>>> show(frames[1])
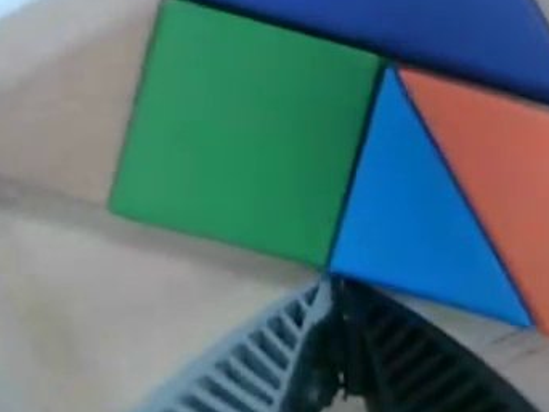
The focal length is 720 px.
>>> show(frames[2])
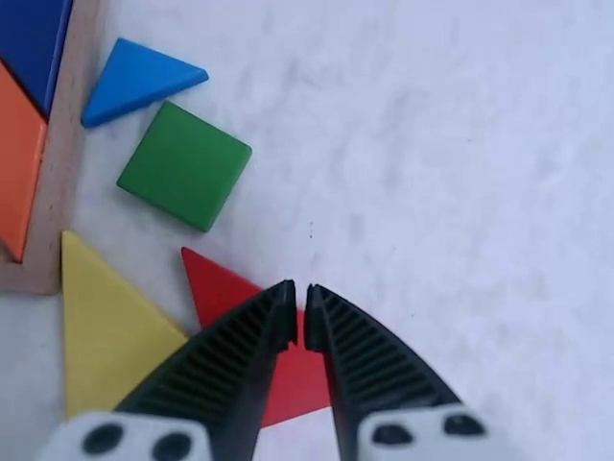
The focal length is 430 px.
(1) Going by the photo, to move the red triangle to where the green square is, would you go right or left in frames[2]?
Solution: left
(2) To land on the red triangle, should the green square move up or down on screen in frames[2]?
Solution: down
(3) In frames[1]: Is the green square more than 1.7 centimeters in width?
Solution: Yes
